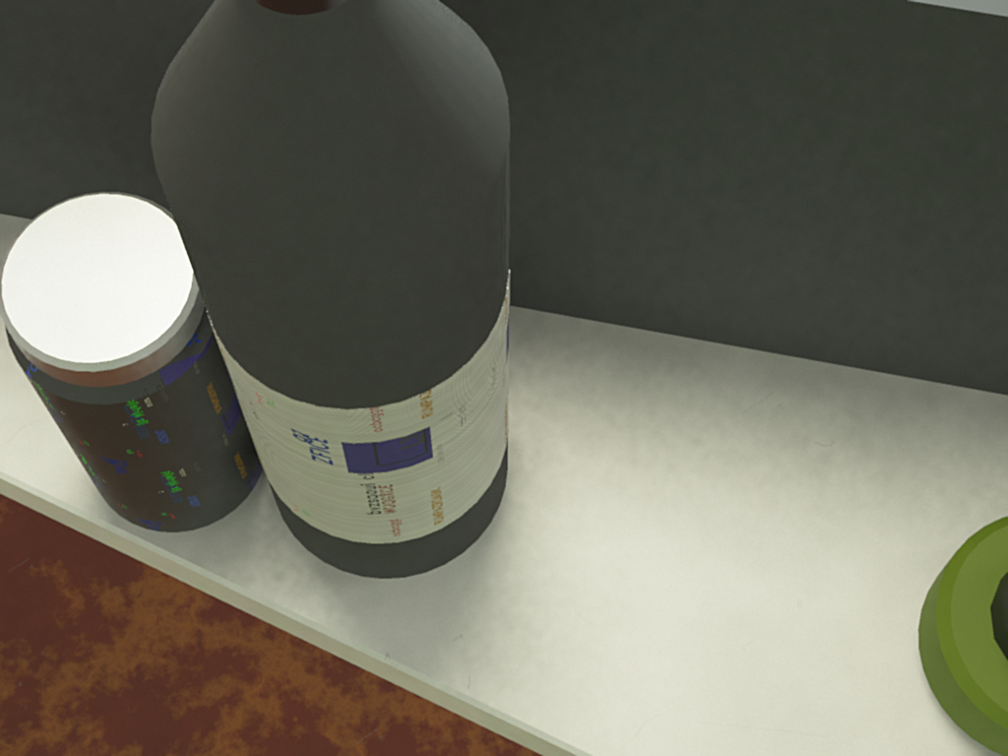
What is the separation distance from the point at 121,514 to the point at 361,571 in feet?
0.293

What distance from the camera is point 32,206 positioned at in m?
0.657

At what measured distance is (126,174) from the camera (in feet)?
2.026

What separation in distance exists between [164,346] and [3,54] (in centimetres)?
13.7

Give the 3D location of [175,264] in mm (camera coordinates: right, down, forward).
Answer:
(-97, -34, 498)

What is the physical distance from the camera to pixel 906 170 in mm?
514

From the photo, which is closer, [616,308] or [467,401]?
[467,401]

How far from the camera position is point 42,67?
1.840 ft

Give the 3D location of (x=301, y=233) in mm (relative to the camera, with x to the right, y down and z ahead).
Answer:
(-47, -33, 387)

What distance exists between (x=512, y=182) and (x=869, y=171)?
12.0cm

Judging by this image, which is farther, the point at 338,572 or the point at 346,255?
the point at 338,572

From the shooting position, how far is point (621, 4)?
0.468 meters

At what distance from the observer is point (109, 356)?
0.486m

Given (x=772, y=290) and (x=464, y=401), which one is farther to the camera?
(x=772, y=290)

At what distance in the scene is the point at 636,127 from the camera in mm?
522

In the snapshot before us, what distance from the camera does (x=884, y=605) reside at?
0.602 meters

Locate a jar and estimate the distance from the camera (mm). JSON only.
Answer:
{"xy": [128, 360], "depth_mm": 486}

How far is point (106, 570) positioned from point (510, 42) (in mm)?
1005
